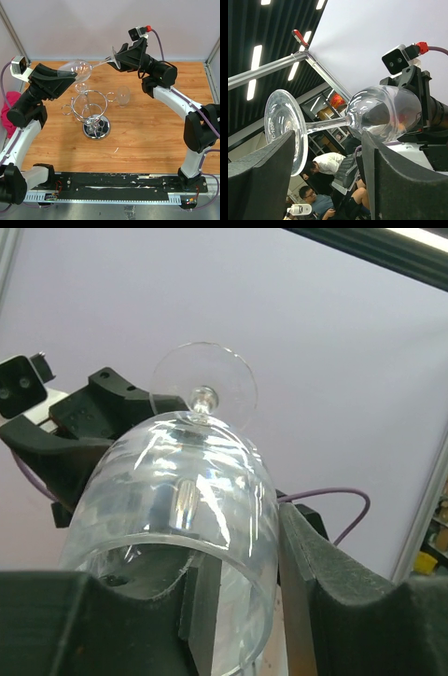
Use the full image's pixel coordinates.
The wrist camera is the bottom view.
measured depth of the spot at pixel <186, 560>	8.7 cm
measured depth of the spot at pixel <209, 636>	10.3 cm
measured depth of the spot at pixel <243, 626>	11.9 cm
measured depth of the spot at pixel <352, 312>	84.7 cm
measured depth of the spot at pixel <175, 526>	10.1 cm
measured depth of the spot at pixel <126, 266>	85.9 cm
